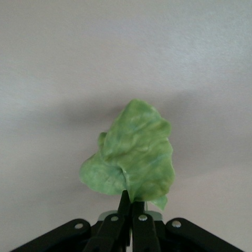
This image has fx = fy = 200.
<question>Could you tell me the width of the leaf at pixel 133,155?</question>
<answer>roughly 0.057 m</answer>
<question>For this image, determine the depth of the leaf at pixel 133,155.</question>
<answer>Maybe 0.142 m.</answer>
